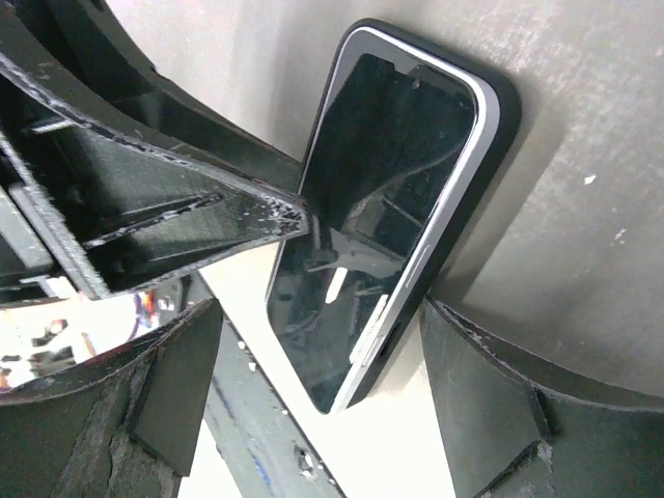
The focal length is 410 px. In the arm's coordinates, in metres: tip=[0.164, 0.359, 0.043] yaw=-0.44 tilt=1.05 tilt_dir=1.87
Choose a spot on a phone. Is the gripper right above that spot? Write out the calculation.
Phone: pixel (411, 140)
Going straight down, the gripper lands at: (347, 301)
Gap right in the picture ≈ 0.026 m
Gap up in the picture ≈ 0.058 m
Picture right, in the arm's axes = (cos(yaw), sin(yaw)) = (cos(-0.44), sin(-0.44)) = (0.905, -0.426)
Picture up, in the arm's axes = (-sin(yaw), cos(yaw)) = (0.426, 0.905)
Move = gap right * picture right + gap up * picture up = 0.026 * (0.905, -0.426) + 0.058 * (0.426, 0.905) = (0.048, 0.041) m
Goal = tip + move = (0.164, 0.359) + (0.048, 0.041) = (0.212, 0.400) m
Length of the move = sqrt(0.048^2 + 0.041^2) = 0.063 m
Lined up (within 0.02 m)? 0.063 >= 0.02, so no
